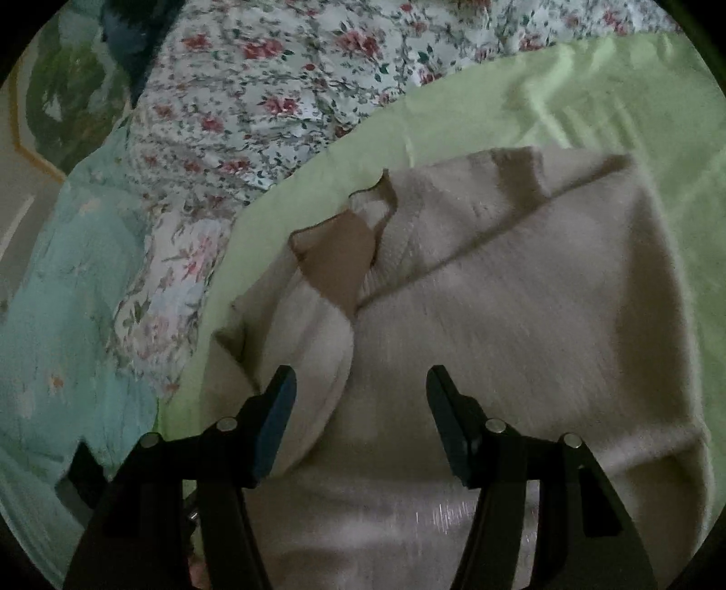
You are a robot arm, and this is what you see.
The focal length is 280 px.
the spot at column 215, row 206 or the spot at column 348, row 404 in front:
spot at column 348, row 404
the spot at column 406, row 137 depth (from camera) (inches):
9.8
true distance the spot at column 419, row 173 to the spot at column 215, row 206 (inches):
19.4
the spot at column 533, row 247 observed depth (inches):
5.4
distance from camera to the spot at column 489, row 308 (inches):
5.7
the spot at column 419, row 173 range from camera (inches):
7.8
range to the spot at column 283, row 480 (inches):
7.2
